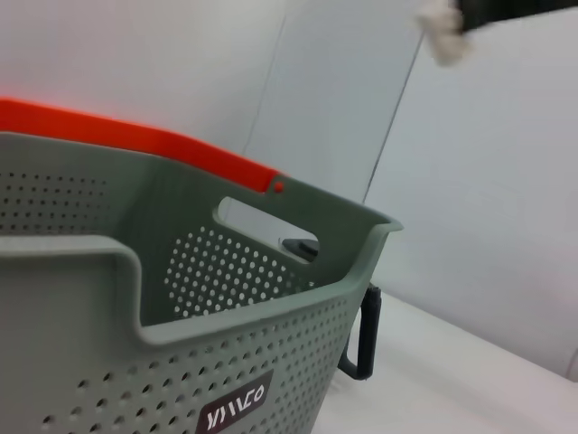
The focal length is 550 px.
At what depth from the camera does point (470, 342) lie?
82.7 cm

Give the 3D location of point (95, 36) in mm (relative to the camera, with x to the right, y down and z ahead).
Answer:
(-144, -141, 426)

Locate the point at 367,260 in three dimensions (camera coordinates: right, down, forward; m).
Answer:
(0.053, 0.026, 0.345)

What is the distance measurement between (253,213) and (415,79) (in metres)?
0.41

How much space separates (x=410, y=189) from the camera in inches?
36.76

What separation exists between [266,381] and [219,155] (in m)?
0.26

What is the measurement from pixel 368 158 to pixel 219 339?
723 millimetres

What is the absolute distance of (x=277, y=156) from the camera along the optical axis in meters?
0.69

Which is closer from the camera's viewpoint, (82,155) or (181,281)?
(82,155)

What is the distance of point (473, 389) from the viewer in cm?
65.9

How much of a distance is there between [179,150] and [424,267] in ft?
1.82

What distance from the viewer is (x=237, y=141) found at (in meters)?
0.61

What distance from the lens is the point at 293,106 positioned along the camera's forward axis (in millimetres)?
681

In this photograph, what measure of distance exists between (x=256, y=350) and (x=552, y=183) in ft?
2.32

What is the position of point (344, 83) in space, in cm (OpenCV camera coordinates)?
(8.5, -18.9, 76.3)

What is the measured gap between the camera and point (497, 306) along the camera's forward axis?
874 mm

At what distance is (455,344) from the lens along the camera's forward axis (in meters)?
0.80

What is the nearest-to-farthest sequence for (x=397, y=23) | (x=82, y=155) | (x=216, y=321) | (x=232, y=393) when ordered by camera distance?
(x=216, y=321)
(x=232, y=393)
(x=82, y=155)
(x=397, y=23)

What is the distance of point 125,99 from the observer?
47.1cm

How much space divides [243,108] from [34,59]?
24.7 centimetres

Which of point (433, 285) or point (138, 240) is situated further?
point (433, 285)

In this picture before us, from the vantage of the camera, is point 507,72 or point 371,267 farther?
point 507,72

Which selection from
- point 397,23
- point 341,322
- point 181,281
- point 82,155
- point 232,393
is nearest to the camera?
point 232,393
